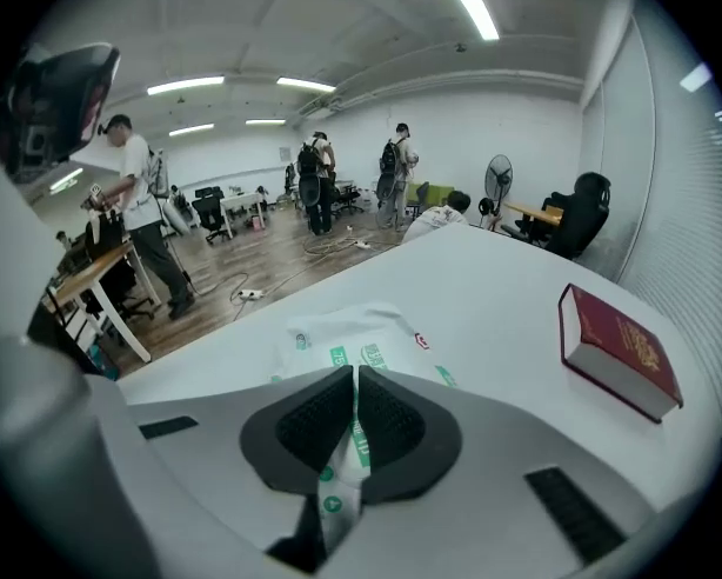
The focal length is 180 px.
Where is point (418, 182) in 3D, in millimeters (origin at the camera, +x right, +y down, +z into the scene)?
(1296, -2386, 3542)

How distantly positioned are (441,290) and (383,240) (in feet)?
8.219

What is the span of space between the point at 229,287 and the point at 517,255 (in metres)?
2.302

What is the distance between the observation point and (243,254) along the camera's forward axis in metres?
2.384

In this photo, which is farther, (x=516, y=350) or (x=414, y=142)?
(x=414, y=142)

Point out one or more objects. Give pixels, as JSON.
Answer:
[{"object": "pack", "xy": [346, 331]}, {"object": "book", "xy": [616, 346]}]

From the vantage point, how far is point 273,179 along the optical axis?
5763 mm

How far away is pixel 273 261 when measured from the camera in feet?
7.097

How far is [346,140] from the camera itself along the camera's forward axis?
419.1 centimetres

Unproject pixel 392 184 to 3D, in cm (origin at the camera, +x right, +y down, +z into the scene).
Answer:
(48.8, -162.2, 248.0)

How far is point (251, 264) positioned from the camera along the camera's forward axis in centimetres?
213.7

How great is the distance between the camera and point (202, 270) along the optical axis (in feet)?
6.750

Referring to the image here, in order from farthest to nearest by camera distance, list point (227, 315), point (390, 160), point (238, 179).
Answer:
point (238, 179)
point (390, 160)
point (227, 315)

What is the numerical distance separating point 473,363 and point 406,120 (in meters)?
4.725

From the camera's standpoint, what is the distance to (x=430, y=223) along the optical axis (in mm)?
1367

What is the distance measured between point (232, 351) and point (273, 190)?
7788 mm

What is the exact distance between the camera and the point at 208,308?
4.731 feet

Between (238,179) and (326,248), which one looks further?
(238,179)
